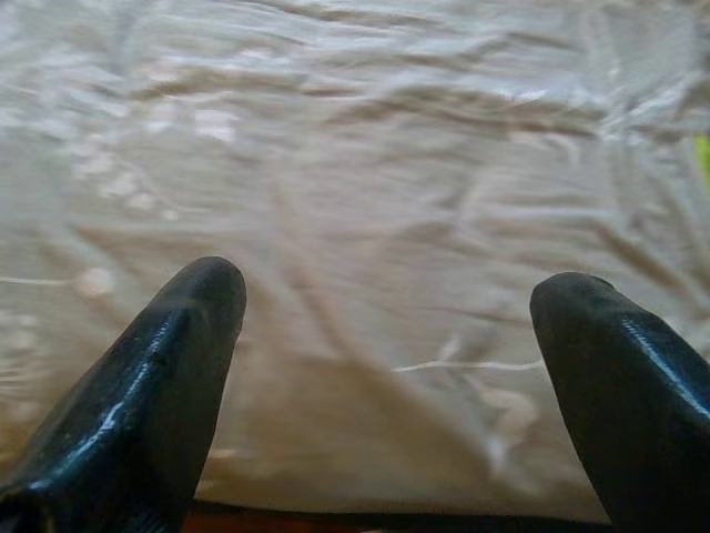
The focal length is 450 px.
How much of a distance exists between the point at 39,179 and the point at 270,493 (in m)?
0.26

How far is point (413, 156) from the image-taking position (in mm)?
348

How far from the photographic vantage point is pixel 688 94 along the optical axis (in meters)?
0.41

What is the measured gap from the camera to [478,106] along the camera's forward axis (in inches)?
15.01

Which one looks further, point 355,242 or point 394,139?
point 394,139

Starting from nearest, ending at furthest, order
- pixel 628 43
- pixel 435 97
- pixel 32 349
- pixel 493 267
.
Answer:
pixel 32 349 → pixel 493 267 → pixel 435 97 → pixel 628 43

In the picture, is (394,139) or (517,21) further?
(517,21)

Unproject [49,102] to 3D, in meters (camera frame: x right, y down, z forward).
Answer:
(-0.229, -0.122, 0.337)

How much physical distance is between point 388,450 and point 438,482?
0.04 metres

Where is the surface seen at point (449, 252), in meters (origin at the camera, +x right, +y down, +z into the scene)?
(0.067, -0.008, 0.311)

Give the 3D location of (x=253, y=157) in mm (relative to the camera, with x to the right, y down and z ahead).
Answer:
(-74, -79, 332)

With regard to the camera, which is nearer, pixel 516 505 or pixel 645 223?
pixel 516 505

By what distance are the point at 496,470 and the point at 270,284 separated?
0.18 meters

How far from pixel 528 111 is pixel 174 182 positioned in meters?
0.29

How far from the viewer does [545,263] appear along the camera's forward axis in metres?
0.31

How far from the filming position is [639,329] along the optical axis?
2.72 inches

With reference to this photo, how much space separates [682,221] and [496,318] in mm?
182

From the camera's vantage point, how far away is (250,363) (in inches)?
10.44

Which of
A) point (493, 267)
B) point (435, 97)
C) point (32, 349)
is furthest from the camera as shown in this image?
point (435, 97)

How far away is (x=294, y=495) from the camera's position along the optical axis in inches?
10.71

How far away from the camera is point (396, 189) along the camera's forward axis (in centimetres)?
33.1

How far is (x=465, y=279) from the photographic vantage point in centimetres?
30.2

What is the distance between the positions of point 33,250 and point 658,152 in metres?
0.48
